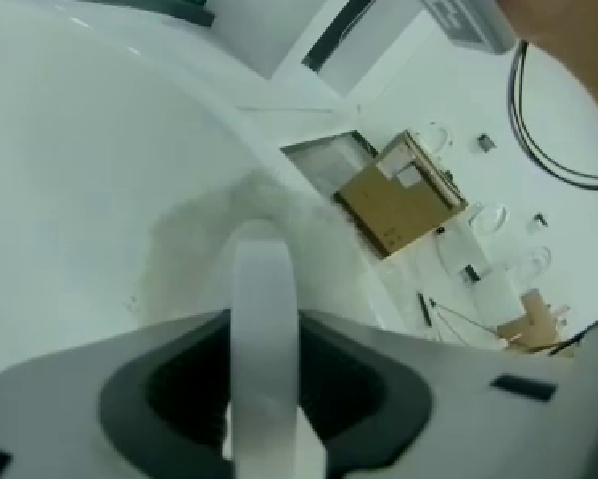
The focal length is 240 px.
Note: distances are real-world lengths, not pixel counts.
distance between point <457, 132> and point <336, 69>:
169.4 cm
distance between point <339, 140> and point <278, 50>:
165.3 cm
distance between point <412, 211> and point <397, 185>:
14.7 cm
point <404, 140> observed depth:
102.1 cm
